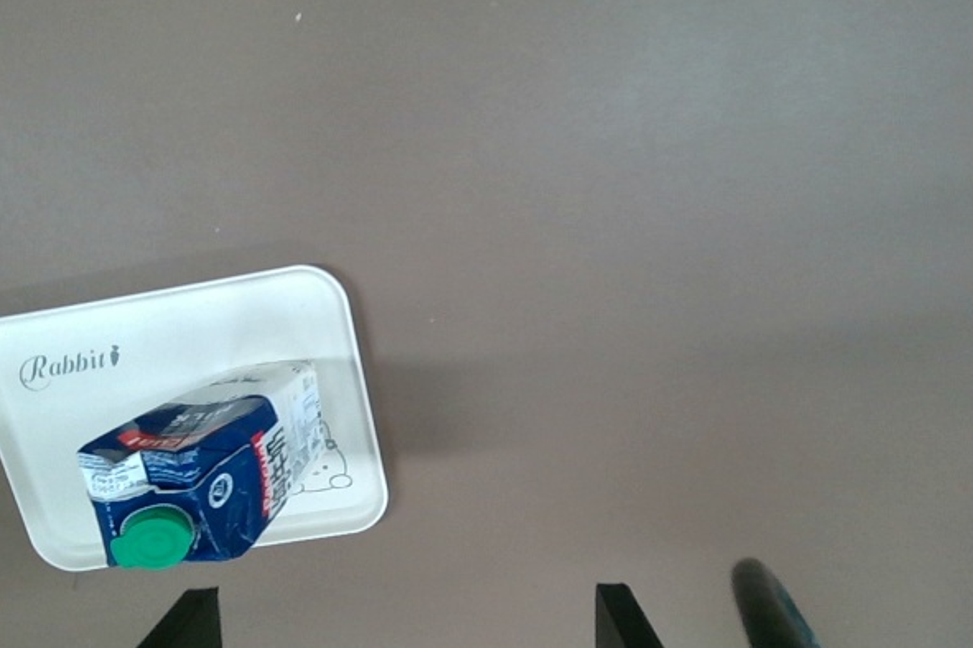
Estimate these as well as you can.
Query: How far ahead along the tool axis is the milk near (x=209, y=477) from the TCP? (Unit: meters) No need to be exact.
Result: Around 0.15 m forward.
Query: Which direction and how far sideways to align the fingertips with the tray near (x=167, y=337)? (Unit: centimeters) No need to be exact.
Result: Around 20 cm left.
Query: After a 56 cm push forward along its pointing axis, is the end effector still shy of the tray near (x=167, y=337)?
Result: no
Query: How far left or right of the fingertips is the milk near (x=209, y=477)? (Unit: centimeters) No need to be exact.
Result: My estimate is 11 cm left.
